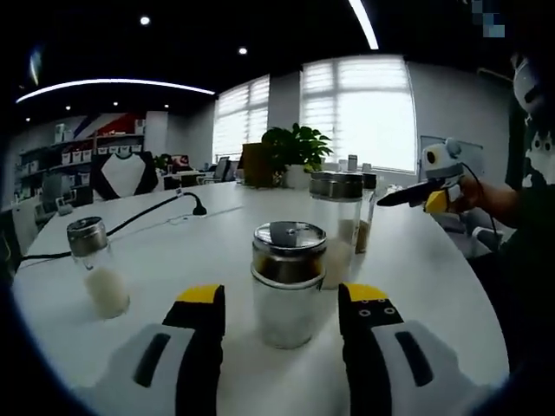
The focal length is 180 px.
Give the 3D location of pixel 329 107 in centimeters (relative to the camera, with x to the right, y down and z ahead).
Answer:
(67.3, -142.6, 231.9)

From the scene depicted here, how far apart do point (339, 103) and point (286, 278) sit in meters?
2.73

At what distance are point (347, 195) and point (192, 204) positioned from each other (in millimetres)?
514

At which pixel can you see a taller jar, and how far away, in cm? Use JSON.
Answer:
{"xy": [338, 225], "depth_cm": 16.0}

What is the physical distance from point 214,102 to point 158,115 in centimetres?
167.9

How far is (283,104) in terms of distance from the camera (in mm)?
2684

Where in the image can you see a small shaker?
(98,269)

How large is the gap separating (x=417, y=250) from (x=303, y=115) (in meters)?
2.75

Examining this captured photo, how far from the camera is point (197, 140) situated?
4.28 metres

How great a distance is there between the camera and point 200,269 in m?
0.20

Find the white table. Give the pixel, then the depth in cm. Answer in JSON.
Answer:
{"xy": [217, 251], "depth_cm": 25.1}

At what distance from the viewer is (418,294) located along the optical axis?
0.481 ft

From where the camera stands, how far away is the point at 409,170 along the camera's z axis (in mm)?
1876

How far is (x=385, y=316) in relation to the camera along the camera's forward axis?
0.06m

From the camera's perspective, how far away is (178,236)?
292 mm

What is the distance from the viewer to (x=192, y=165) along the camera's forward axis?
4.54 m

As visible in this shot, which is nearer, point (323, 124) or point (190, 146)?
point (323, 124)

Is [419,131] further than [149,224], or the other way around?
[419,131]

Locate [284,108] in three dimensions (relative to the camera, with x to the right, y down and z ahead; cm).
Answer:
(0.7, -159.3, 269.1)

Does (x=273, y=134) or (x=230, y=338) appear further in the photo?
(x=273, y=134)
